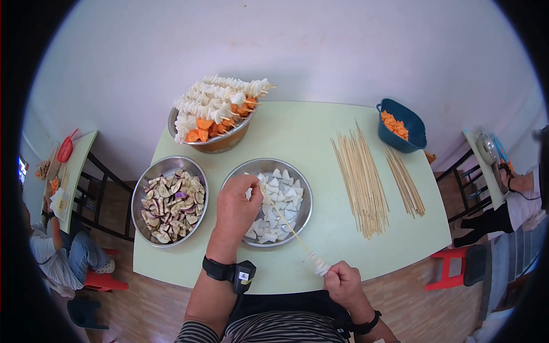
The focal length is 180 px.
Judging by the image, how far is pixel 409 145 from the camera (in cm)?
47.9

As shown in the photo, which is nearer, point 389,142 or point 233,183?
point 233,183

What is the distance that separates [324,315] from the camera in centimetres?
36.4

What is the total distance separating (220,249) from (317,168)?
1.052ft

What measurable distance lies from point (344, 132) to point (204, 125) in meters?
0.42

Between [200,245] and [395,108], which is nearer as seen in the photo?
[200,245]

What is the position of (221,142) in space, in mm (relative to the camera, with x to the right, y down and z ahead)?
(-171, -72, 434)

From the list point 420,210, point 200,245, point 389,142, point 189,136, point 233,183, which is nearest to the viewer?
point 233,183

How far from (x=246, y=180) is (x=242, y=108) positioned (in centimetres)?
20.8

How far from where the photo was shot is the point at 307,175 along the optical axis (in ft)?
1.52

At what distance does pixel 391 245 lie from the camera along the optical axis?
1.212 ft

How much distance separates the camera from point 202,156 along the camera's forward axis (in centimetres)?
47.3

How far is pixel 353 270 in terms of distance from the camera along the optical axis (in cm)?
27.4

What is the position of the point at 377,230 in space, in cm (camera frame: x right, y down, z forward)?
(23.6, 15.8, 39.3)

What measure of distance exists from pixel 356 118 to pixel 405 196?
12.59 inches

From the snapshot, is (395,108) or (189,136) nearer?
(189,136)

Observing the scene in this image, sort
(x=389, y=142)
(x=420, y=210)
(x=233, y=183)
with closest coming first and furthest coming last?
(x=233, y=183) < (x=420, y=210) < (x=389, y=142)

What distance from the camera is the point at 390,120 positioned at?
0.55 meters

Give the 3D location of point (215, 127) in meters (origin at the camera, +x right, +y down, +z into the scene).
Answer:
(-0.172, -0.101, 0.393)

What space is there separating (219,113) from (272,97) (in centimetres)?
24.0

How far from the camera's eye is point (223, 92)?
0.36m

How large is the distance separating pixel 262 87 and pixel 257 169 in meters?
0.21

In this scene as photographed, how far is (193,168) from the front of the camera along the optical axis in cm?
44.6
